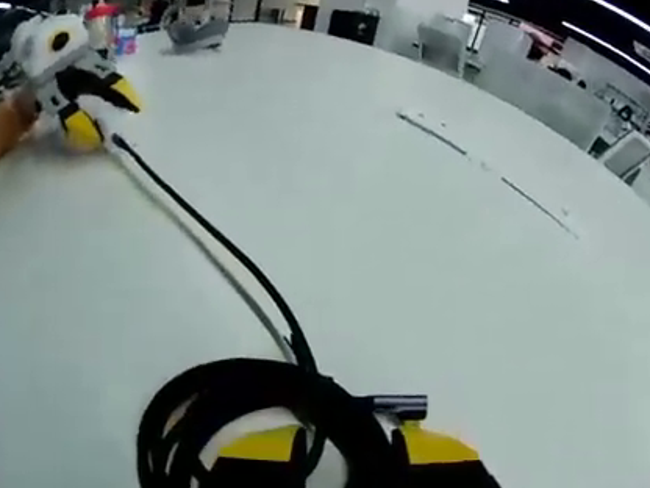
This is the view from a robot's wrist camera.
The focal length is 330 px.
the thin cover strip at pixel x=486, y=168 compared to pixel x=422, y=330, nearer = pixel x=422, y=330
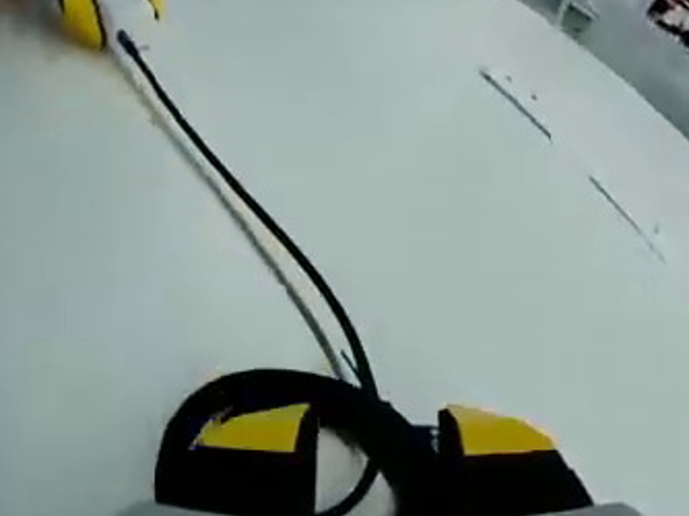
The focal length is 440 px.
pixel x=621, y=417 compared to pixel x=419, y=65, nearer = pixel x=621, y=417
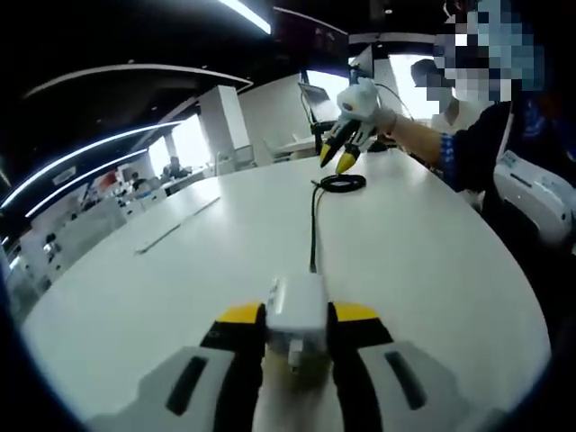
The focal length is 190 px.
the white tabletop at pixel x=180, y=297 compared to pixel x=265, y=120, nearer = the white tabletop at pixel x=180, y=297
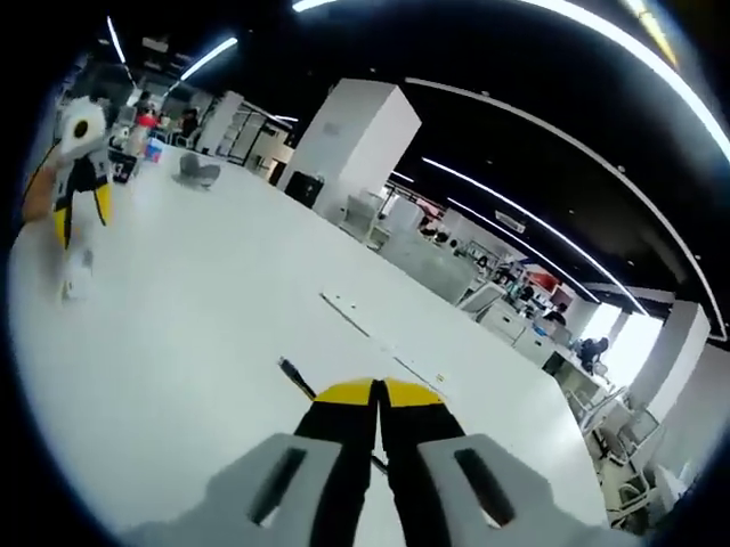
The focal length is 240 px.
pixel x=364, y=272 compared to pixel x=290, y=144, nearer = pixel x=364, y=272
